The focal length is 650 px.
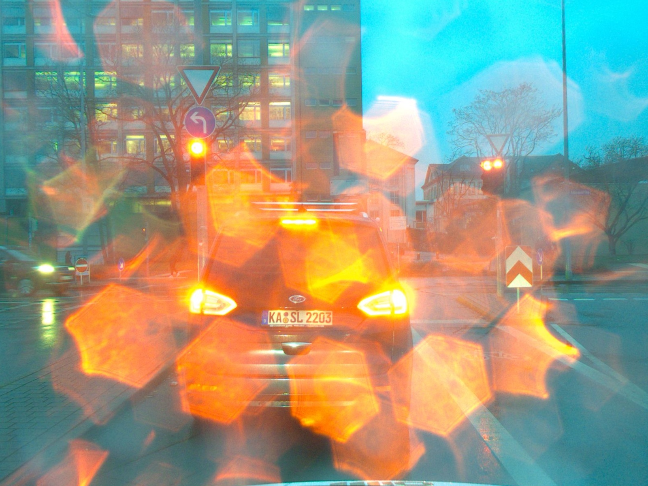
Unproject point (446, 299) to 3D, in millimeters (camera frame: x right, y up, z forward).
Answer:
(2383, -1037, 12613)

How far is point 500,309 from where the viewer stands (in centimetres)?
1237

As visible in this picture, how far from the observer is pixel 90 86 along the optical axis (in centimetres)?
1207

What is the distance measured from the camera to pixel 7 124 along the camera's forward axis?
7793 cm

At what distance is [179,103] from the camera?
1247 centimetres

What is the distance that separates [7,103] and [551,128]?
77033 millimetres

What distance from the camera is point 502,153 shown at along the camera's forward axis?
50.4ft

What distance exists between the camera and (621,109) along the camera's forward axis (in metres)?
11.6

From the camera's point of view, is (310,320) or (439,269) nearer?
(310,320)

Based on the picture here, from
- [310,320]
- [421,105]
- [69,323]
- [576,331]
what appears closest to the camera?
[310,320]

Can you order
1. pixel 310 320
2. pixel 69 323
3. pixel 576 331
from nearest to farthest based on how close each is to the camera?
pixel 310 320, pixel 576 331, pixel 69 323

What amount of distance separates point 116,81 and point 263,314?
887cm

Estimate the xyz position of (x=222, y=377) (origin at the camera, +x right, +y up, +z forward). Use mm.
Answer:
(-728, -918, 4728)

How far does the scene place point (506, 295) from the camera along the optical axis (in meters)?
12.4

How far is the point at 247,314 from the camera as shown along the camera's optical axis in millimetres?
4698

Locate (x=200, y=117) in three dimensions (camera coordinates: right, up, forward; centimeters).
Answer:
(-235, 228, 1256)

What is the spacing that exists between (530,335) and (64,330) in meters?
23.1

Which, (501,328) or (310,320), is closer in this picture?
(310,320)

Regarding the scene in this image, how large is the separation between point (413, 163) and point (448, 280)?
13.6ft

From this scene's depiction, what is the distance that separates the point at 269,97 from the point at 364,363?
895 centimetres

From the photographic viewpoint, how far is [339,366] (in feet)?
15.4

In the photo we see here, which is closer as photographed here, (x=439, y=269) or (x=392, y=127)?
(x=439, y=269)

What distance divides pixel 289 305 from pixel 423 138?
11622 millimetres
